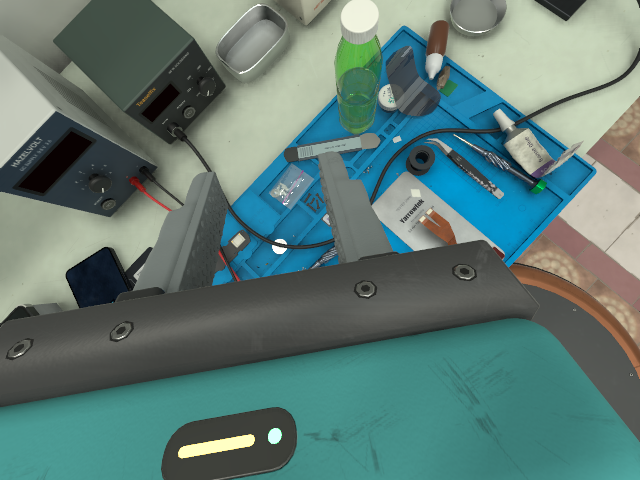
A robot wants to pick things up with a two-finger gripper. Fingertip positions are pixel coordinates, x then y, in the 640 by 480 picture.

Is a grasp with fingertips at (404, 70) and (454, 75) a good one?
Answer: No

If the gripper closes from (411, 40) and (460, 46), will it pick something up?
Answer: Yes

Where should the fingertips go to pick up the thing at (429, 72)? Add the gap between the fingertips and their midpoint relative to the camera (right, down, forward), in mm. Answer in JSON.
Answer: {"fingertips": [[421, 30], [444, 80]], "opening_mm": 80, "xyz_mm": [149, -244, 395]}

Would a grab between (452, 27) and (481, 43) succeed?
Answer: No

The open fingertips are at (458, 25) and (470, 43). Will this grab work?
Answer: No

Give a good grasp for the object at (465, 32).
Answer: [[459, 44], [469, 25]]

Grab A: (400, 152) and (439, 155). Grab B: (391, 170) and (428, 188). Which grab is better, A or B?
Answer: A

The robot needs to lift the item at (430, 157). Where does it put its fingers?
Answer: [[400, 153], [437, 172]]

